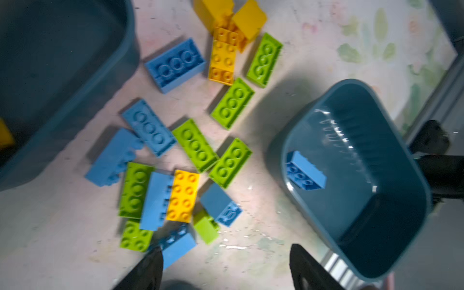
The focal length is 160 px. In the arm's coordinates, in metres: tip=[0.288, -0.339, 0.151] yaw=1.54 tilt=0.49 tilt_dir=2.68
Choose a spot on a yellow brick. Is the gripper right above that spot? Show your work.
Yellow brick: at (182, 195)
Going straight down, the gripper lands at: (203, 196)
Error right in the image: about -0.027 m
Error up in the image: about 0.001 m
Image right, in the arm's axes = (cos(yaw), sin(yaw)) = (cos(1.54), sin(1.54)) = (0.031, 1.000)
Image up, in the arm's axes = (-sin(yaw), cos(yaw)) = (-1.000, 0.031)
Move = error right * image right + error up * image up = -0.027 * (0.031, 1.000) + 0.001 * (-1.000, 0.031) = (-0.002, -0.027) m
Target = tip + move = (0.288, -0.339) + (-0.002, -0.027) = (0.286, -0.366) m
Length of the move = sqrt((-0.002)^2 + (-0.027)^2) = 0.027 m
Lined up (within 0.02 m)? 0.027 >= 0.02, so no
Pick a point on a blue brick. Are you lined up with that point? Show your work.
Blue brick: at (181, 62)
Going straight down, the gripper lands at: (203, 196)
Error right in the image: about -0.028 m
Error up in the image: about 0.156 m
Image right, in the arm's axes = (cos(yaw), sin(yaw)) = (cos(1.54), sin(1.54)) = (0.031, 1.000)
Image up, in the arm's axes = (-sin(yaw), cos(yaw)) = (-1.000, 0.031)
Move = error right * image right + error up * image up = -0.028 * (0.031, 1.000) + 0.156 * (-1.000, 0.031) = (-0.157, -0.023) m
Target = tip + move = (0.288, -0.339) + (-0.157, -0.023) = (0.131, -0.362) m
Length of the move = sqrt((-0.157)^2 + (-0.023)^2) = 0.159 m
Lined up (within 0.02 m)? 0.159 >= 0.02, so no
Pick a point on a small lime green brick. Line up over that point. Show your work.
Small lime green brick: at (206, 228)
Going straight down, the gripper lands at: (203, 196)
Error right in the image: about 0.003 m
Error up in the image: about -0.034 m
Image right, in the arm's axes = (cos(yaw), sin(yaw)) = (cos(1.54), sin(1.54)) = (0.031, 1.000)
Image up, in the arm's axes = (-sin(yaw), cos(yaw)) = (-1.000, 0.031)
Move = error right * image right + error up * image up = 0.003 * (0.031, 1.000) + (-0.034) * (-1.000, 0.031) = (0.034, 0.002) m
Target = tip + move = (0.288, -0.339) + (0.034, 0.002) = (0.322, -0.337) m
Length of the move = sqrt(0.034^2 + 0.002^2) = 0.034 m
Already lined up (within 0.02 m)? 0.034 >= 0.02, so no
